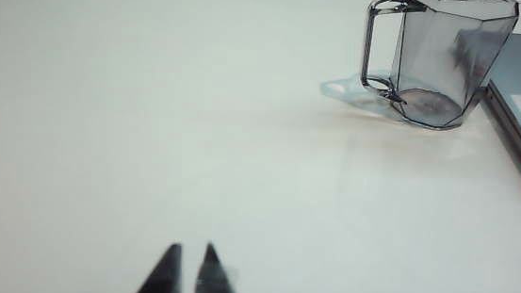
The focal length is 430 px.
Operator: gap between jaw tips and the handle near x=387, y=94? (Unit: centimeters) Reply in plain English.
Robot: About 32.2 cm.
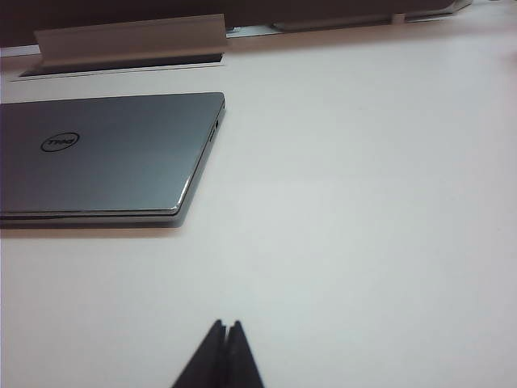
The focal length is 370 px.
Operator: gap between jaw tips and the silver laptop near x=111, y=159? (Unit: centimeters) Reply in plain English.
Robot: About 30.5 cm.
